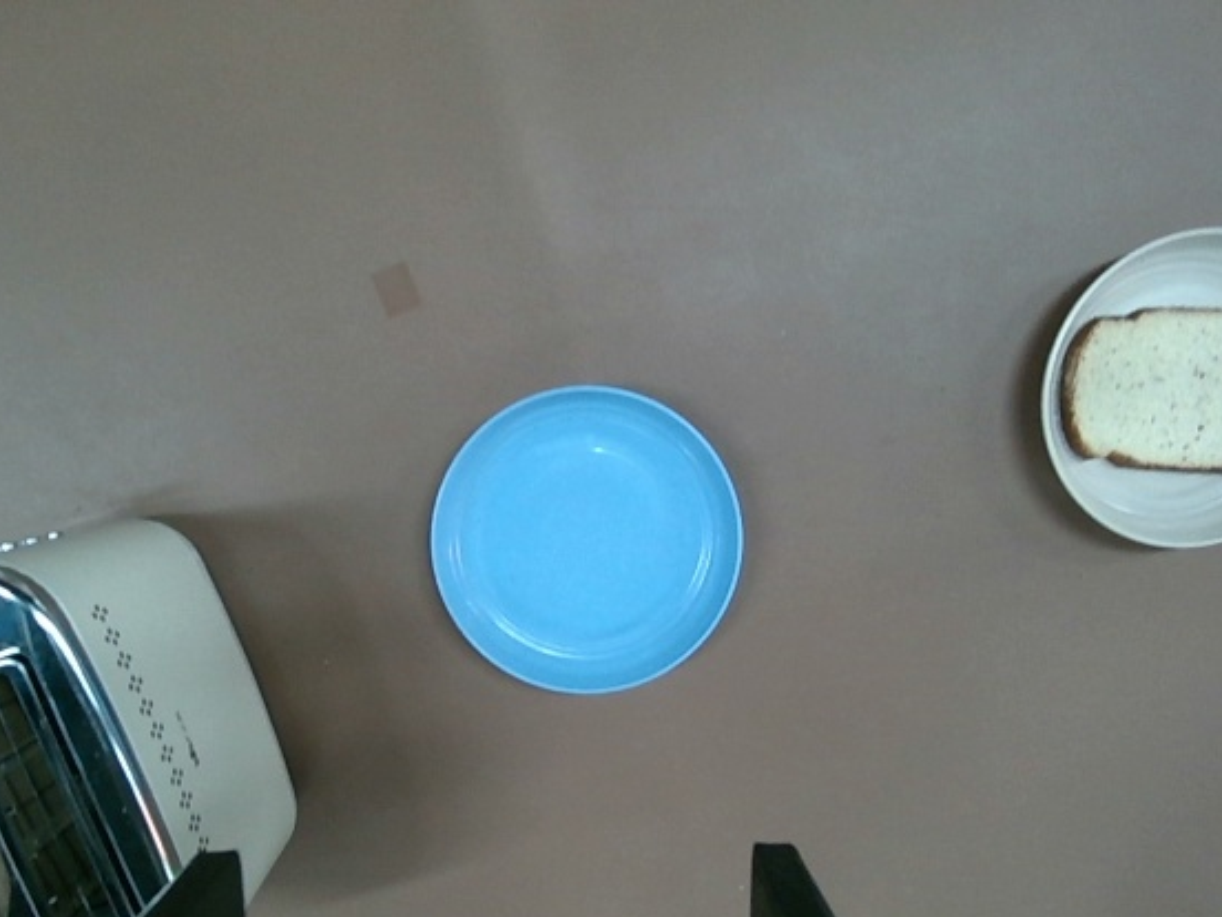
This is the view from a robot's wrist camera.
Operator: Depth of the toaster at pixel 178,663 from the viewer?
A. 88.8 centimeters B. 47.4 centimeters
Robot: B.
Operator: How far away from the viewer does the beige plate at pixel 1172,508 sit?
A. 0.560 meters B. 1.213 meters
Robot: A.
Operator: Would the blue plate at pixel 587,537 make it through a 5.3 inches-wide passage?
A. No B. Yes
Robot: A.
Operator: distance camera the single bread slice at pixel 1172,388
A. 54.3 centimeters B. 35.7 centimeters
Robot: A.
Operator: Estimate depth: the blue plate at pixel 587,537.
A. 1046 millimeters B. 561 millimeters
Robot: B.
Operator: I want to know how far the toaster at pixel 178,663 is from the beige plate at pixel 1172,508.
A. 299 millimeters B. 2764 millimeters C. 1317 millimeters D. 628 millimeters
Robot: D.
